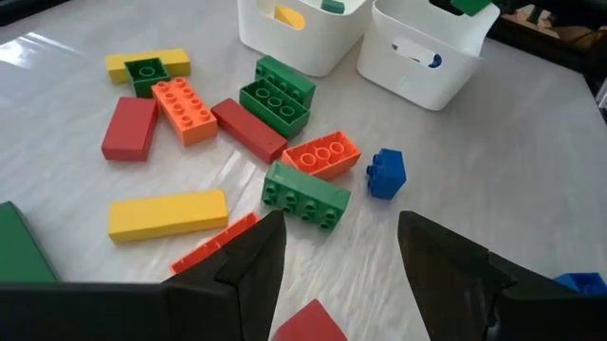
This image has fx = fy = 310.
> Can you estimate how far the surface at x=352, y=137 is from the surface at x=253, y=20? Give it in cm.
That's roughly 17.3 centimetres.
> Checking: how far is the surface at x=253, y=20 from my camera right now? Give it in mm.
Maybe 342 millimetres.
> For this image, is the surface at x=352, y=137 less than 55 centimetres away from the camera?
yes
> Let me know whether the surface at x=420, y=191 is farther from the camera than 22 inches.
no
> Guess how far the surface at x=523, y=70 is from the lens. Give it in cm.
About 50.4 centimetres from the camera.
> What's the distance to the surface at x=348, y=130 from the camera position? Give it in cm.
About 32.5 centimetres.
